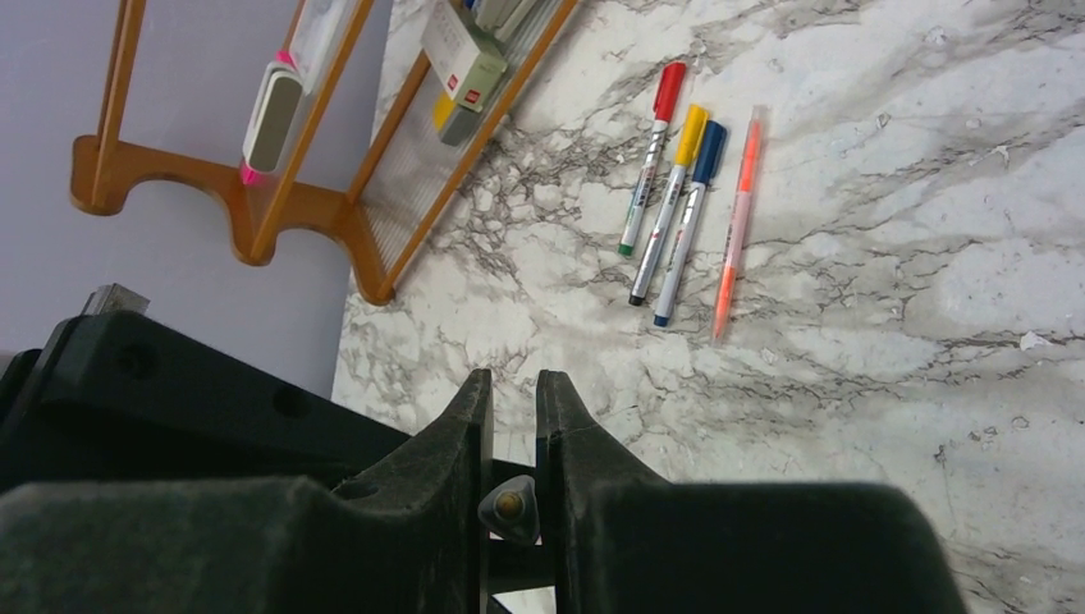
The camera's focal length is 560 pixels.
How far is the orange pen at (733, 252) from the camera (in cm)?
35.6
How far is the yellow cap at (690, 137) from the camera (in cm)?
37.3
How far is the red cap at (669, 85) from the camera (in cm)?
39.2
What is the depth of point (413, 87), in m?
0.650
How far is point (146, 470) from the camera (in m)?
0.122
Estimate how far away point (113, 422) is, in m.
0.112
